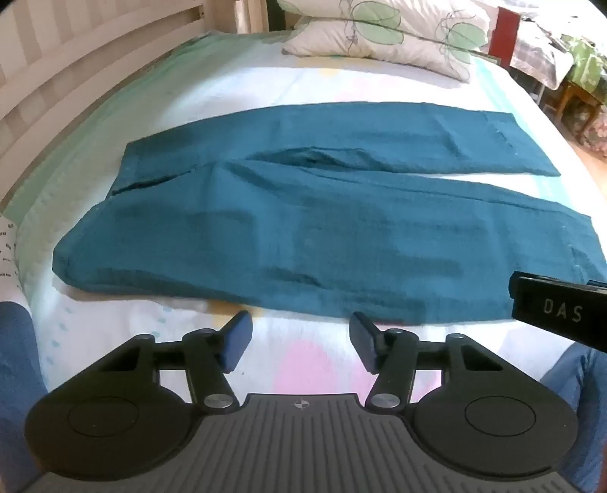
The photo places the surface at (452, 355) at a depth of 7.9 cm.
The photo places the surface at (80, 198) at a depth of 37.2 cm.
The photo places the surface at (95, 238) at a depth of 28.9 cm.
